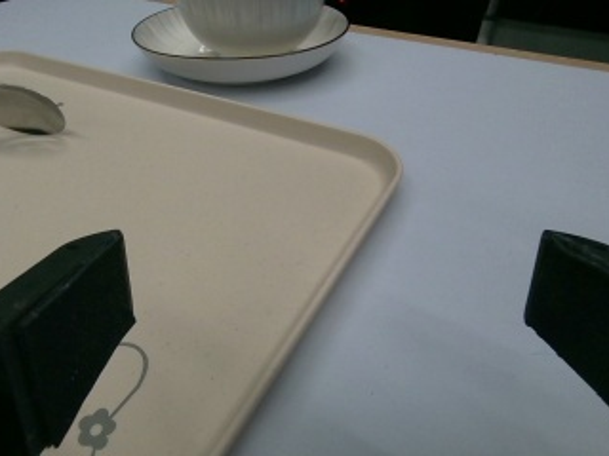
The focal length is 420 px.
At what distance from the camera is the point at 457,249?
18.6cm

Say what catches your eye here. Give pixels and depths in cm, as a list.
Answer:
- tray (221, 190): 21.3 cm
- bowl (250, 19): 27.8 cm

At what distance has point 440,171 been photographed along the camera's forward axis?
23.2 centimetres

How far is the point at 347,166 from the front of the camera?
0.23 m

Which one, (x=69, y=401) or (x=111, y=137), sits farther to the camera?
(x=111, y=137)

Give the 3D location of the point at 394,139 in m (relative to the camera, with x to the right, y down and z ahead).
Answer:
(0.056, -0.055, 0.257)

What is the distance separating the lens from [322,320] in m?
0.16

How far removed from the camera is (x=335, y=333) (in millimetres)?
152

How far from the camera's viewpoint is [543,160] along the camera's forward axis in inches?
9.52

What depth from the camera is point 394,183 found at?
0.653 ft

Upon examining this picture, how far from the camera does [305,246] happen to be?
0.18 m

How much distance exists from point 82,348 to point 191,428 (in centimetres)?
6.8

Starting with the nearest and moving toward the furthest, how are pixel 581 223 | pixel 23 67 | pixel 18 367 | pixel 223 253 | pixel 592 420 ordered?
pixel 18 367 → pixel 592 420 → pixel 223 253 → pixel 581 223 → pixel 23 67

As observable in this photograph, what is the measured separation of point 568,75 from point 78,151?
0.37m

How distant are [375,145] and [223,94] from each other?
136 mm

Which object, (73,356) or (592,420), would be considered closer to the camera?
(73,356)

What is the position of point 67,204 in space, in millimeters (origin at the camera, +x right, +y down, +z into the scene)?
(-120, -12, 204)

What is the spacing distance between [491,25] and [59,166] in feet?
5.47
